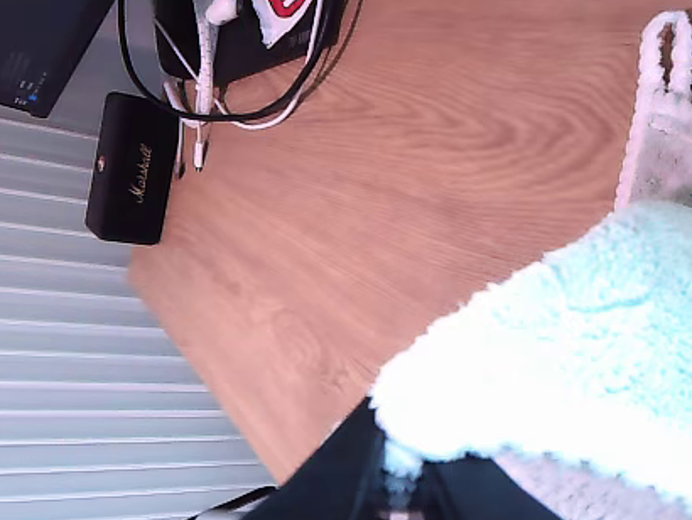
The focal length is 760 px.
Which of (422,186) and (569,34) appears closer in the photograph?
(569,34)

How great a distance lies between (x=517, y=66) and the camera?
1.256ft

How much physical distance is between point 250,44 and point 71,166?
0.358 m

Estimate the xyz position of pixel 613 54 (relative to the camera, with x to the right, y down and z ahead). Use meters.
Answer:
(0.117, -0.090, 0.329)

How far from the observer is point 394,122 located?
47.8 centimetres

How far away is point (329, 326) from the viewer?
1.699 ft

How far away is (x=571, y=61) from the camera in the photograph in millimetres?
350

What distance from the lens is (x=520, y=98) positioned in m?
0.378

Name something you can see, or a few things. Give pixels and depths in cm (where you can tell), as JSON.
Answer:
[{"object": "towel", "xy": [679, 348]}, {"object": "black Marshall box", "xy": [135, 169], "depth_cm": 83.7}]

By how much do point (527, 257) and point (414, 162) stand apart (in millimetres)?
118

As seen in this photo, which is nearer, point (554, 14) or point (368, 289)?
point (554, 14)

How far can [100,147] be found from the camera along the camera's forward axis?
843 millimetres

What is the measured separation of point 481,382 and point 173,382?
974 millimetres

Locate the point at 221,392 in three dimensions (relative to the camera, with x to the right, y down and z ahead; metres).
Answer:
(-0.107, 0.114, 0.667)

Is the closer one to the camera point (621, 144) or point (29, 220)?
point (621, 144)

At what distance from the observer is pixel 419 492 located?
0.107 m

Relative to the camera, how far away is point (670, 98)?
0.296 m

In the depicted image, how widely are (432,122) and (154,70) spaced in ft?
1.619
